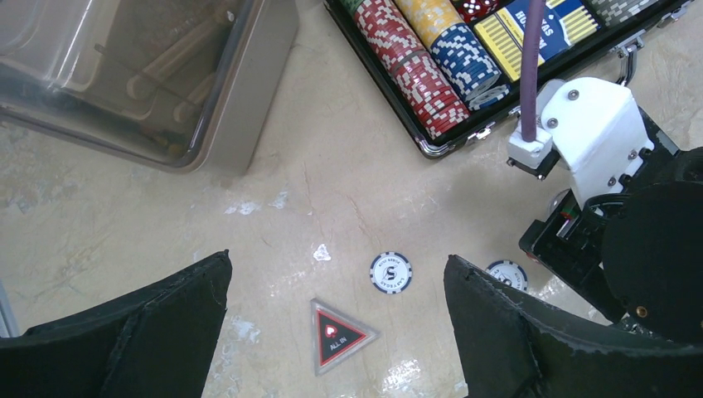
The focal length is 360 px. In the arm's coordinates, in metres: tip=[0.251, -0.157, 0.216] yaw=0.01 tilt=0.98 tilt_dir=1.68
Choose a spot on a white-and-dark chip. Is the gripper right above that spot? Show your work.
White-and-dark chip: at (391, 269)
Spot straight below the gripper: (375, 254)
Gap right in the image ≈ 0.016 m
Gap up in the image ≈ -0.015 m
Image right, in the arm's axes = (cos(yaw), sin(yaw)) = (cos(0.01), sin(0.01)) = (1.000, 0.010)
Image up, in the arm's axes = (-sin(yaw), cos(yaw)) = (-0.010, 1.000)
Move = gap right · image right + gap up · image up = 0.016 · (1.000, 0.010) + (-0.015) · (-0.010, 1.000) = (0.016, -0.015) m
New position = tip + move = (0.251, -0.157) + (0.016, -0.015) = (0.267, -0.172) m
Length of the move = √(0.016² + (-0.015)²) = 0.022 m
Lined up (within 0.02 m)? 0.022 ≥ 0.02, so no
